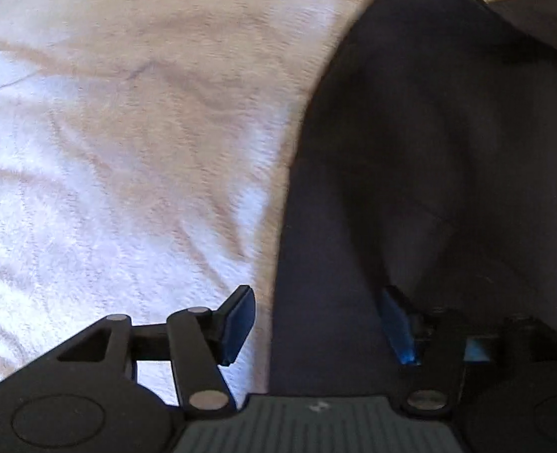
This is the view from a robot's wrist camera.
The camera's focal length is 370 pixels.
The dark garment located at column 501, row 159 and the pink bed cover located at column 101, row 109: which is further from the camera? -> The pink bed cover sits farther back.
Give the depth of the surface at column 315, row 44 relative to the camera. In centimetres, please. -> Depth: 18.6 centimetres.
Would you say the surface at column 196, row 6 or the surface at column 339, row 58 is farther from the camera? -> The surface at column 196, row 6 is the more distant one.
Report the point-to-point distance between the pink bed cover located at column 101, row 109 and the surface at column 493, row 131. In centimetres, please. -> Just about 21.8 centimetres.
